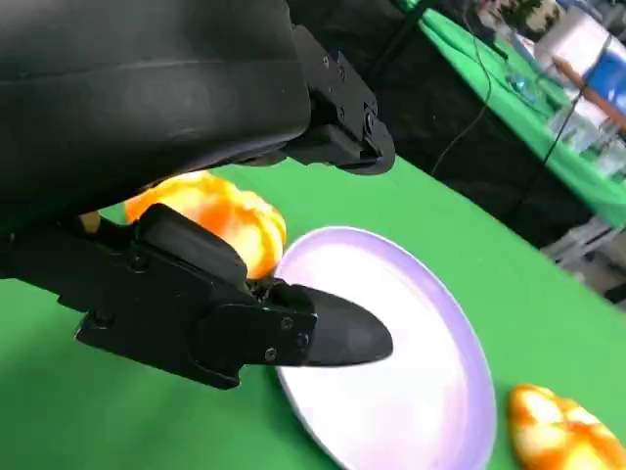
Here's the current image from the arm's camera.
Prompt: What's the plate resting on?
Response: It's resting on a green surface.

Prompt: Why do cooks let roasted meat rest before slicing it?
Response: Resting helps the meat hold on to its juices when it's cut.

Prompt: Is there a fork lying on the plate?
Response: No, there's no fork on the plate.

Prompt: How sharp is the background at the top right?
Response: Blurry, out of focus

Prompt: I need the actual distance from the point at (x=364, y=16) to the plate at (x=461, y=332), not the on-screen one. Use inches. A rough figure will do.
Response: 27 inches

